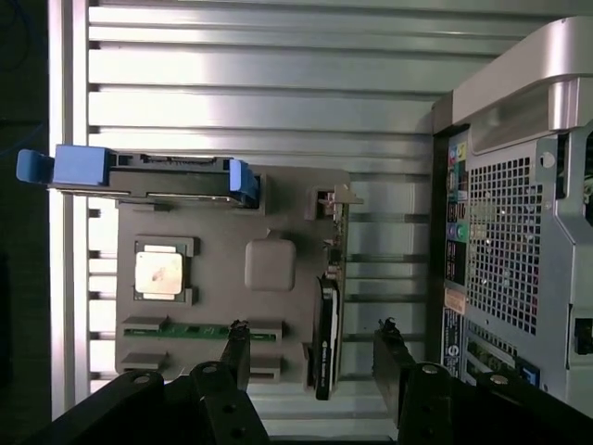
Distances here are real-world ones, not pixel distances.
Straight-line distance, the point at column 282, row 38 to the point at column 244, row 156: 0.118 meters.
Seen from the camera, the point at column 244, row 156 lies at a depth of 0.351 meters.
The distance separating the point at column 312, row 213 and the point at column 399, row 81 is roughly 0.158 meters.
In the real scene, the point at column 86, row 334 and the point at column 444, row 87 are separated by 0.422 meters, point to point.
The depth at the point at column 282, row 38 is 0.347 meters.
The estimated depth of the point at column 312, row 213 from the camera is 0.319 meters.
